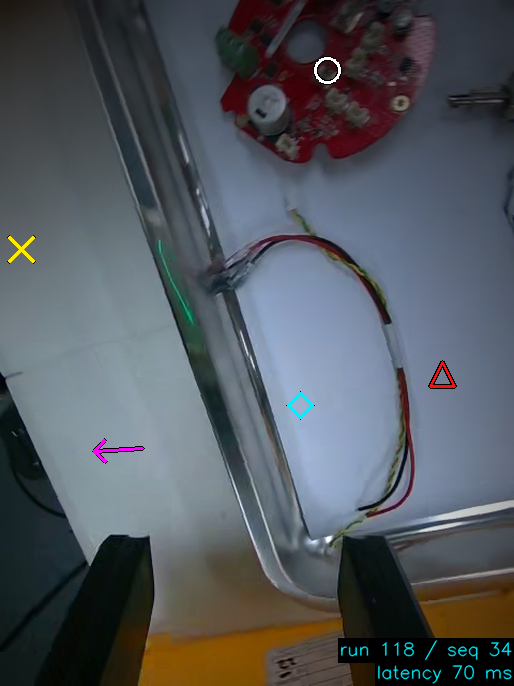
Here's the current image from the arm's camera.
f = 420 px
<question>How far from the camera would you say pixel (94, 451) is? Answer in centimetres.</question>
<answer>25.7 centimetres.</answer>
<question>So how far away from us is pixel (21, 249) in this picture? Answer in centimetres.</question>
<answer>I'd say 23.1 centimetres.</answer>
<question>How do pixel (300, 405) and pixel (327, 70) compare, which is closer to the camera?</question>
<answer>Pixel (327, 70) sits closer.</answer>
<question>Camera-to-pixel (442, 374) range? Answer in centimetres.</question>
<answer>It's 21.7 centimetres away.</answer>
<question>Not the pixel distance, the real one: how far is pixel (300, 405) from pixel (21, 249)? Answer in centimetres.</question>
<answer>17.5 centimetres</answer>
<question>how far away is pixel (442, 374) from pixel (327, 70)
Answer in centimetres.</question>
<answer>Straight line: 15.4 centimetres.</answer>
